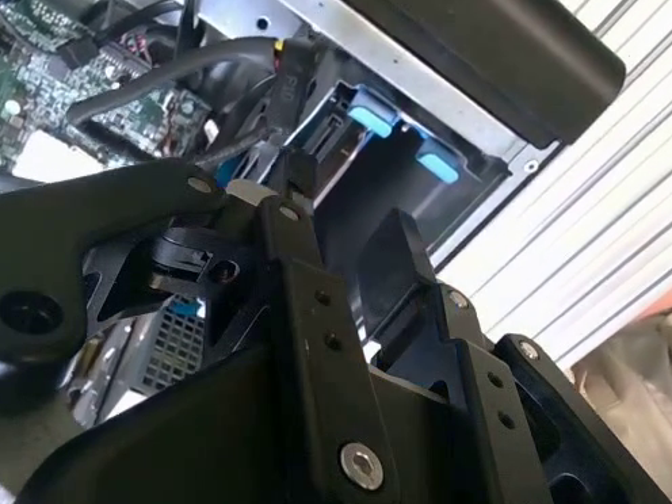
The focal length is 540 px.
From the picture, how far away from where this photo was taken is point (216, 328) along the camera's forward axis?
0.107 metres

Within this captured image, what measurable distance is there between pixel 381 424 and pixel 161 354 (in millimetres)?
222

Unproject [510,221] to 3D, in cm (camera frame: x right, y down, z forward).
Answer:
(12.8, -2.3, 39.8)

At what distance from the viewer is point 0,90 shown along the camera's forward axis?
1.001 feet

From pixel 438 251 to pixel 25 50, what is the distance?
25.7 cm

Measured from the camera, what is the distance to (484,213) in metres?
0.198

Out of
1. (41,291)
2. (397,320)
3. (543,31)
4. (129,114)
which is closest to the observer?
(41,291)

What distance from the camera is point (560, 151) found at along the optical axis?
18.5 centimetres

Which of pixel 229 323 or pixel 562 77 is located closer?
pixel 229 323

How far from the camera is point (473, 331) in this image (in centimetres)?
11.4

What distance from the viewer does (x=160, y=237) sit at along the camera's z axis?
0.099 metres

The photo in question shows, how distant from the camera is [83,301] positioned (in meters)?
0.070

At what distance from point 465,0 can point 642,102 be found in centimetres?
25.4

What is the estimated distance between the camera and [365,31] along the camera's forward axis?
0.518ft

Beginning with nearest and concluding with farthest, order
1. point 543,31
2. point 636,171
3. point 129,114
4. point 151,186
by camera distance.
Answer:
point 151,186 → point 543,31 → point 129,114 → point 636,171

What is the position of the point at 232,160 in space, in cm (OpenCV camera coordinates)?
(-5.0, -4.4, 25.4)

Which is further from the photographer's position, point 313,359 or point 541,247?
point 541,247

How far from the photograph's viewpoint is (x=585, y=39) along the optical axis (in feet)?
0.550

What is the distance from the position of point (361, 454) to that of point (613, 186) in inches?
14.88

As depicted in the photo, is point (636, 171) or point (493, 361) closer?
point (493, 361)

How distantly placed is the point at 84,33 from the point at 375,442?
11.91 inches

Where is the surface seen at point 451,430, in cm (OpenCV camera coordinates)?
(1.9, 2.9, 8.8)

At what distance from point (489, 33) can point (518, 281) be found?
0.301 m
